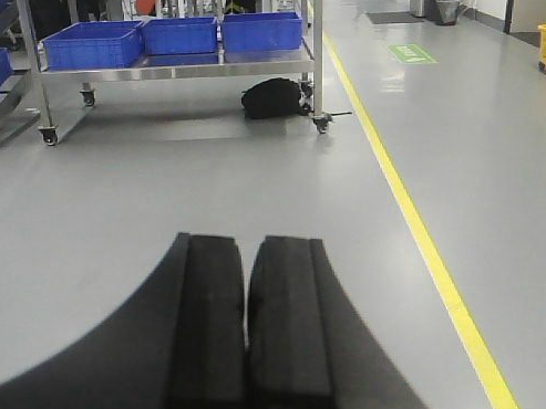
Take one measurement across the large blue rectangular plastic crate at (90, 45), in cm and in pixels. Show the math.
True span ≈ 50.8 cm
Opposite edges: (46, 47), (143, 43)
Span in the image = √((143 − 46)² + (47 − 43)²) = 97 px
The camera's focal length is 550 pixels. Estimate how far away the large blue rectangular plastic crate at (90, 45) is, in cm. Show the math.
Depth = focal length × true span / span in the image = 550 × 50.8 / 97 = 288.0 cm
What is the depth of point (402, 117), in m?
2.946
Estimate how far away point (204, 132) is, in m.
2.875
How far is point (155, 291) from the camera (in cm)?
9.1
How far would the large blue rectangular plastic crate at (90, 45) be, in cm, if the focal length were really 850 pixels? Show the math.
Depth = focal length × true span / span in the image = 850 × 50.8 / 97 = 445.2 cm
